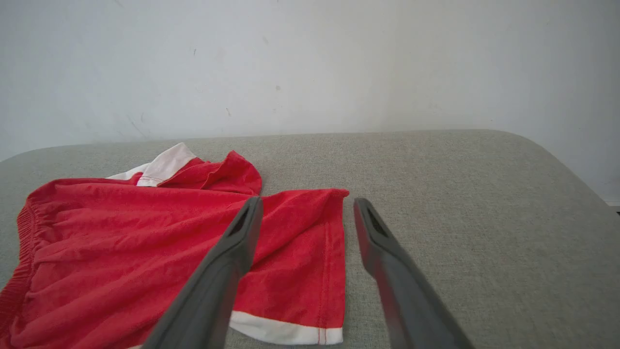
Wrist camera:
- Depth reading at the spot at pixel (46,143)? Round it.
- 67 cm
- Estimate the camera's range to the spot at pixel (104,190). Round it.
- 27 cm
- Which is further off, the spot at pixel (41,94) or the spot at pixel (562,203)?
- the spot at pixel (41,94)
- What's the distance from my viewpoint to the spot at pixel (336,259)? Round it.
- 21 cm
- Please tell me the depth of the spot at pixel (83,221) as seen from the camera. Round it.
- 25 cm
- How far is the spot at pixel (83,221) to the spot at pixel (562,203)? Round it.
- 52 cm
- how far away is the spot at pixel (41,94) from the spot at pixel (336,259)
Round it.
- 83 cm
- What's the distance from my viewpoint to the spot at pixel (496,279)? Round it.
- 19 cm
